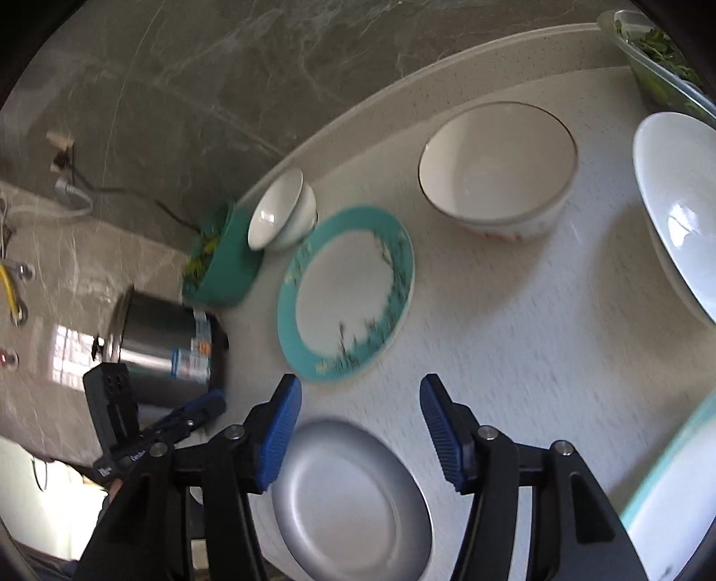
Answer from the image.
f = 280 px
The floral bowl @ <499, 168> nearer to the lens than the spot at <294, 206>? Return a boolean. true
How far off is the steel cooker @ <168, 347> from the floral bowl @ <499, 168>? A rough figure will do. approx. 448 mm
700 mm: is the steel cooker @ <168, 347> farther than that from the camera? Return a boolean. false
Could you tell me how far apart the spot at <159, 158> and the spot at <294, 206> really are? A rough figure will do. approx. 298 mm
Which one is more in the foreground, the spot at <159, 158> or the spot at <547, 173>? the spot at <547, 173>
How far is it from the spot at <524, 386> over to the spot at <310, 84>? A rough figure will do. approx. 357 mm
